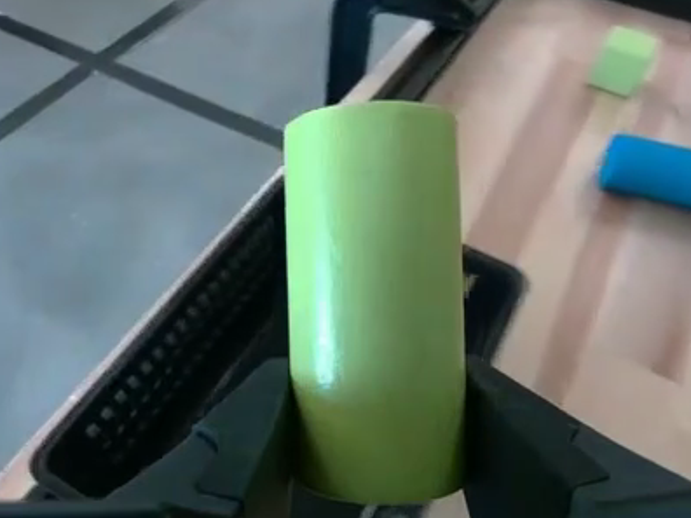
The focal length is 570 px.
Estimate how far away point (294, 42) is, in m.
1.984
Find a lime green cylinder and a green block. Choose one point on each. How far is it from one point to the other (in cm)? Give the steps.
Lime green cylinder: at (372, 168), depth ≈ 8.4 cm
Green block: at (627, 54), depth ≈ 36.0 cm
Gap across the image ≈ 23.2 cm
Depth gap = 36.0 − 8.4 = 27.6 cm
Straight-line distance = √(gap across the image² + depth gap²) = √(23.2² + 27.6²) = 36.1 cm
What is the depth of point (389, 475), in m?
0.084
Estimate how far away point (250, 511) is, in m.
0.067
